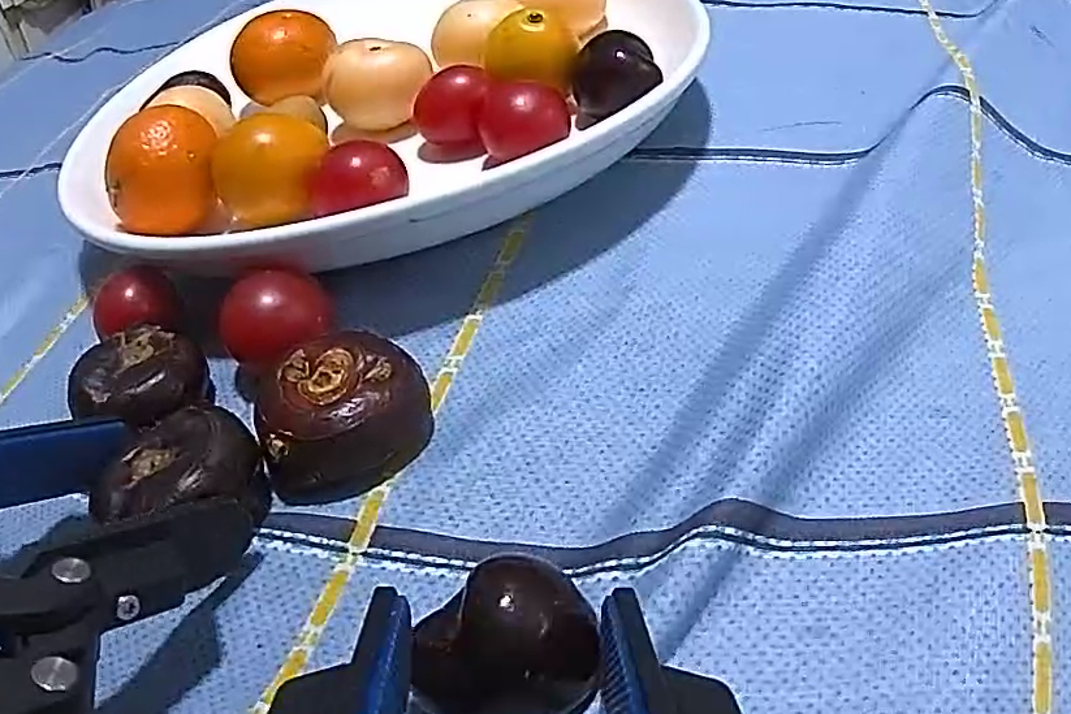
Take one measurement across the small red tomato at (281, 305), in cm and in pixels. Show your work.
Physical size ~ 3.0 cm
Opposite edges: (220, 338), (320, 285)
Apparent size = sqrt((320 - 220)**2 + (338 - 285)**2) = 113 px
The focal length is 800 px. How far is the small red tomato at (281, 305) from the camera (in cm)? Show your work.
Distance = focal length * physical size / apparent size = 800 * 3.0 / 113 = 21.2 cm
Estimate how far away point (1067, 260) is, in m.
0.193
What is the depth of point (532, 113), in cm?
23.5
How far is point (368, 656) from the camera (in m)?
0.103
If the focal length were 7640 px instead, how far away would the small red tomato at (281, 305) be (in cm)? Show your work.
Distance = focal length * physical size / apparent size = 7640 * 3.0 / 113 = 202.8 cm
